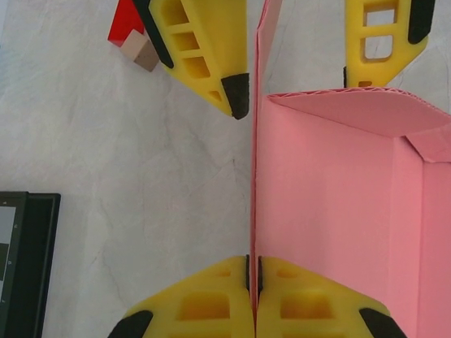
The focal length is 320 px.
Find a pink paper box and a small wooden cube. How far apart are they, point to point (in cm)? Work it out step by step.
Pink paper box: at (342, 200), depth: about 14.2 cm
Small wooden cube: at (138, 48), depth: about 34.8 cm
Gap across the image: about 21.4 cm
Depth gap = 34.8 - 14.2 = 20.6 cm
Distance = sqrt(gap across the image^2 + depth gap^2) = sqrt(21.4^2 + 20.6^2) = 29.7 cm
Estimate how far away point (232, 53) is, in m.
0.140
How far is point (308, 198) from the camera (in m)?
0.126
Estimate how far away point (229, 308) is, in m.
0.066
